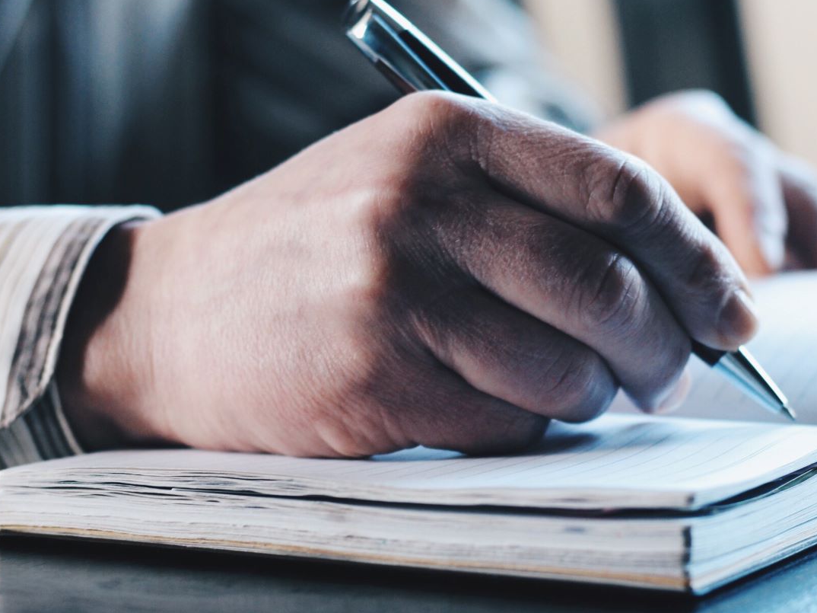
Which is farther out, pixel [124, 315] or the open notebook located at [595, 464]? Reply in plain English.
pixel [124, 315]
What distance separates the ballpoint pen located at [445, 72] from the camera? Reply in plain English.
Maybe 41.4 cm.
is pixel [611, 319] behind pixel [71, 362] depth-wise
no
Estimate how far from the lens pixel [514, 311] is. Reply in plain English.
Pixel [514, 311] sits about 38.3 cm away.
